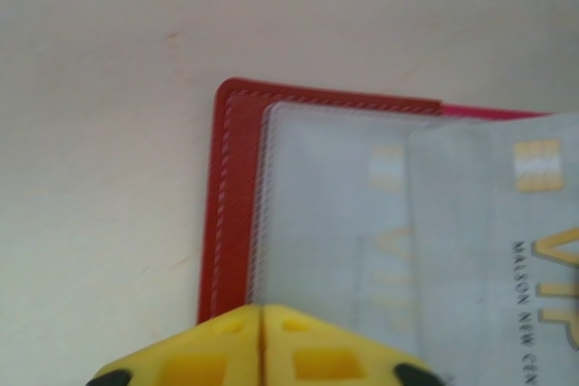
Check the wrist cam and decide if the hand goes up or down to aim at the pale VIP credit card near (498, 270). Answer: up
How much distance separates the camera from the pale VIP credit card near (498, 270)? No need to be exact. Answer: 0.09 meters
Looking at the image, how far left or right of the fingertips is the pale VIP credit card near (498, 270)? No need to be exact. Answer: right 0.05 meters
